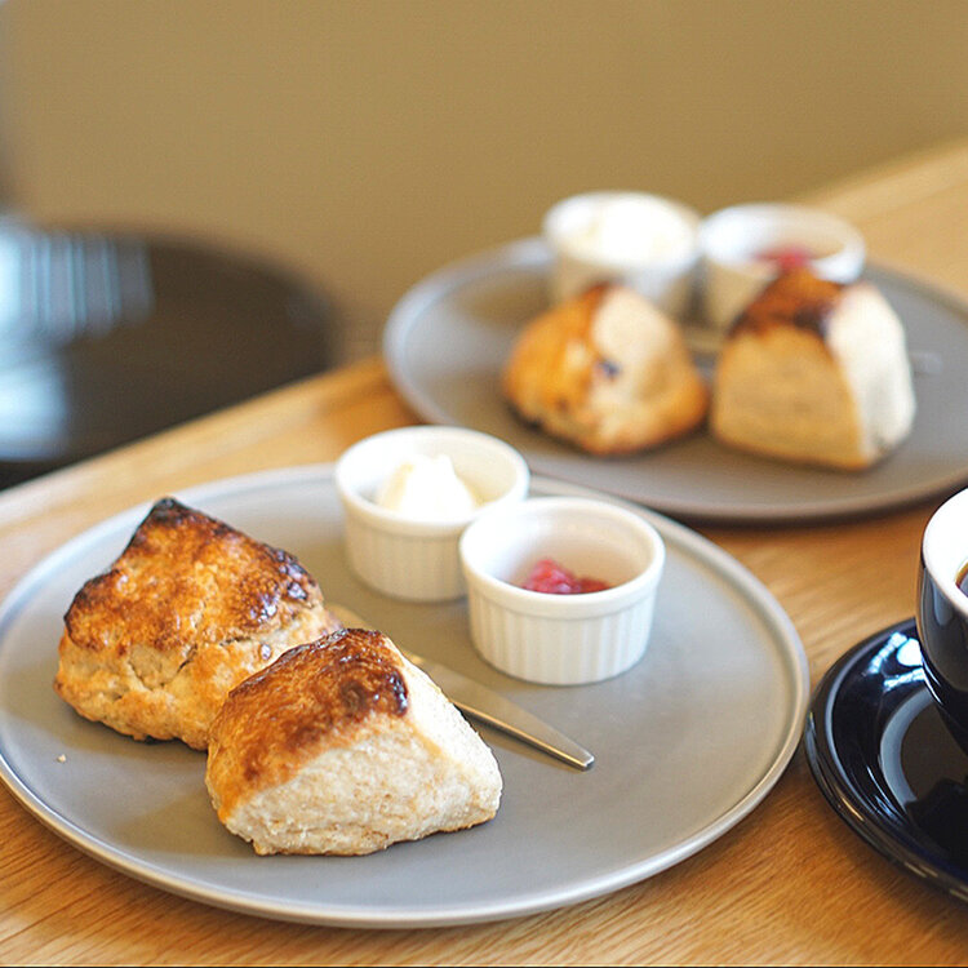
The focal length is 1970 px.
Which one is closer to the lens, pixel (709, 407) or the cream in ramekin @ (422, 534), in this image? -> the cream in ramekin @ (422, 534)
Where along the depth axis is the red jam @ (559, 580), counting from the camera? -> 63.0 cm
Is the white ceramic cup @ (624, 247) nearer the camera than the scone @ (345, 753), or is it the reverse? -> the scone
Let me know the depth of the small white ramekin @ (550, 616). -> 60.9 cm
Can you tell how far pixel (13, 396) is from the camera? -> 101.8 cm
